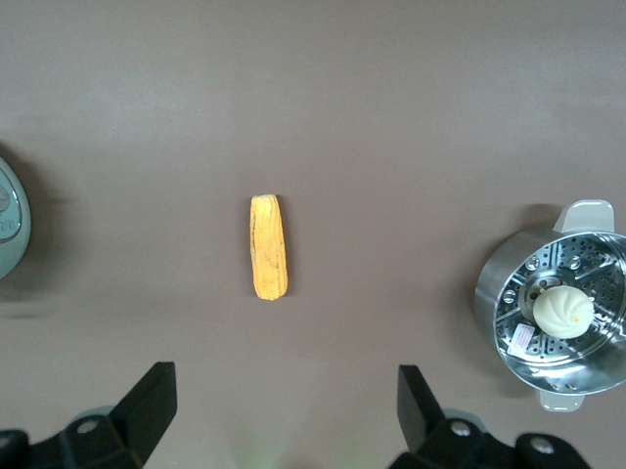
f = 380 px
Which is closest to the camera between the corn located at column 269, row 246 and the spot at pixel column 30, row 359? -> The corn located at column 269, row 246
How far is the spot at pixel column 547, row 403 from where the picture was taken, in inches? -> 21.5 inches
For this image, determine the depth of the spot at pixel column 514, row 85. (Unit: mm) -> 521 millimeters
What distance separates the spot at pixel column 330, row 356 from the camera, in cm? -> 62.1 centimeters
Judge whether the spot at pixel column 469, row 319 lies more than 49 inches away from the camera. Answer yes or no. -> No
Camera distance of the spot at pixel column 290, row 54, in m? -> 0.526 meters
